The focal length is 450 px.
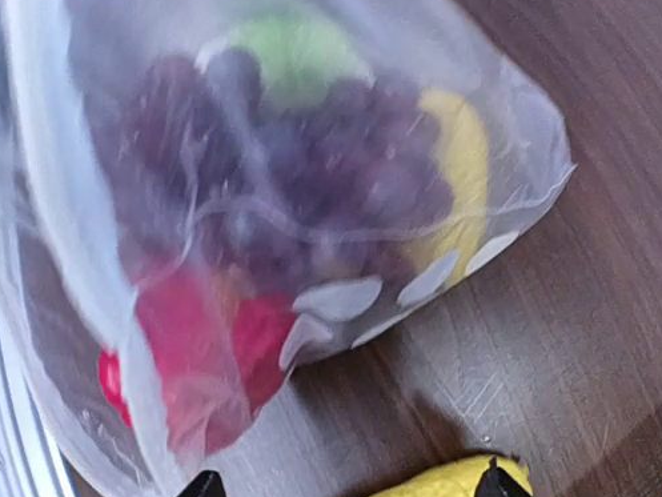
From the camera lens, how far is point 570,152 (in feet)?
0.826

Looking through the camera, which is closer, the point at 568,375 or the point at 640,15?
the point at 568,375

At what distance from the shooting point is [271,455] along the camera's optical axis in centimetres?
24.0

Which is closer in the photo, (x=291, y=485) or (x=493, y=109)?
(x=291, y=485)

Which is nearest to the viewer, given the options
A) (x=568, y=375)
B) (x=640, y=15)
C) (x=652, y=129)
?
(x=568, y=375)

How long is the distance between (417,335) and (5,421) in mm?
326

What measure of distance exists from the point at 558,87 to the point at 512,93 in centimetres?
3.5

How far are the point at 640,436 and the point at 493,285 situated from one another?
0.418ft

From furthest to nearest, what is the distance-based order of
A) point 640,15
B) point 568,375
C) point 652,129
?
1. point 640,15
2. point 652,129
3. point 568,375

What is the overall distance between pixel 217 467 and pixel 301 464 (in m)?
0.053

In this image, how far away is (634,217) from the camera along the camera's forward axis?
0.233 m

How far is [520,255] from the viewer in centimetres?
24.2

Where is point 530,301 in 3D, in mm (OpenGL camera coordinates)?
(111, -30, -234)

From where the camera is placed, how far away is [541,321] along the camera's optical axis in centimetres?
23.0

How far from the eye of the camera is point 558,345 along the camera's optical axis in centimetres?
22.4

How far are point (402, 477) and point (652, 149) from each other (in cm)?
25.8

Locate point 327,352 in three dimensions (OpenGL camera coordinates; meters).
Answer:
(-0.002, -0.056, -0.240)

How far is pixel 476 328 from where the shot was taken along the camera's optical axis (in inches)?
9.33

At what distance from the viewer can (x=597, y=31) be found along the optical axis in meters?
0.271

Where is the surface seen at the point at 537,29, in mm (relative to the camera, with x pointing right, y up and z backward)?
(150, 161, -280)

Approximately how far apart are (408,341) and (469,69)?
0.184 metres

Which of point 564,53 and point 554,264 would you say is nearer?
point 554,264

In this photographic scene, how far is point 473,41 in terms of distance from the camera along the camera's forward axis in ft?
0.941
